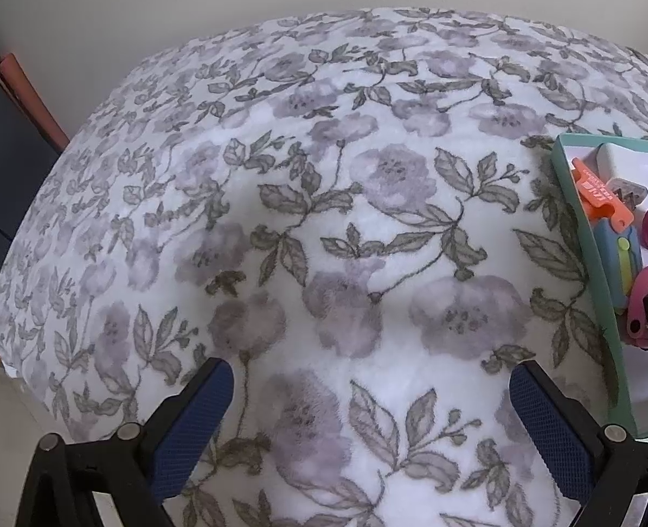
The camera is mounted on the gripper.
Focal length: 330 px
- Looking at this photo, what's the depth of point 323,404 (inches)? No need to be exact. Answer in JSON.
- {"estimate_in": 8}
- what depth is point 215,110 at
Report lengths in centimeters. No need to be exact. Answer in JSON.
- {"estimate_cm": 38}
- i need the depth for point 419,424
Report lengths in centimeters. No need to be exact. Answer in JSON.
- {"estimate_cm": 17}
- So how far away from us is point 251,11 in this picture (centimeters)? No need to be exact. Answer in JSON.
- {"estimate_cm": 50}
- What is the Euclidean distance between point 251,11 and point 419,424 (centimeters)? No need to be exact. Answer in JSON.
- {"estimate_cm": 69}
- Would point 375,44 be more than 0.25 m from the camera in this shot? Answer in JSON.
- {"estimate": true}
